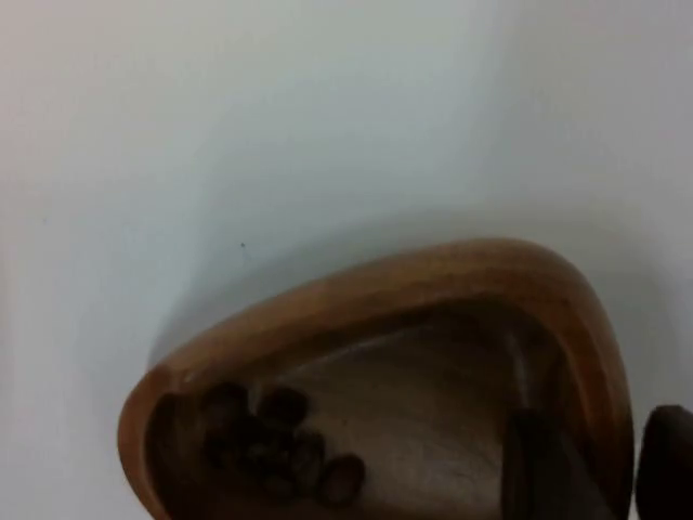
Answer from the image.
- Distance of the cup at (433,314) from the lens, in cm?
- roughly 12.8cm
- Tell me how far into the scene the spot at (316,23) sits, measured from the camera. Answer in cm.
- roughly 13.1cm
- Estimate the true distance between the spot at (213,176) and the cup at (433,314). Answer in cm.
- roughly 5.4cm
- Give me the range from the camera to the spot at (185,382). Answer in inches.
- roughly 5.2in
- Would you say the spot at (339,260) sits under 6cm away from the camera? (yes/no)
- no
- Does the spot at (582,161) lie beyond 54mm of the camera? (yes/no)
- yes
